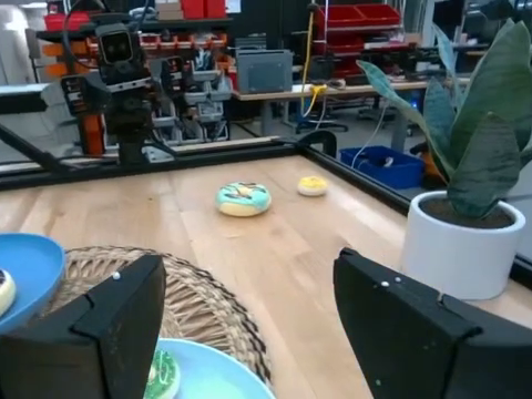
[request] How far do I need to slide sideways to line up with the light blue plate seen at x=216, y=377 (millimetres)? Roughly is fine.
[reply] Left by 11 millimetres
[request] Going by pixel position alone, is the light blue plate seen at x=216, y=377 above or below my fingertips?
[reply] Below
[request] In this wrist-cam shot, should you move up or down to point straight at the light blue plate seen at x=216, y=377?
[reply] Down
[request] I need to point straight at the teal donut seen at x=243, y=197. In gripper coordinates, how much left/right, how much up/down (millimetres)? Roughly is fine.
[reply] Right by 27 millimetres / down by 120 millimetres
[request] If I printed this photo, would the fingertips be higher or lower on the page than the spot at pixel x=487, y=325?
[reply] Higher
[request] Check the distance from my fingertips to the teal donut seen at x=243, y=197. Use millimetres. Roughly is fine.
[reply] 412 millimetres
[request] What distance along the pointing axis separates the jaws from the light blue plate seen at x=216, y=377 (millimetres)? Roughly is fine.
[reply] 98 millimetres
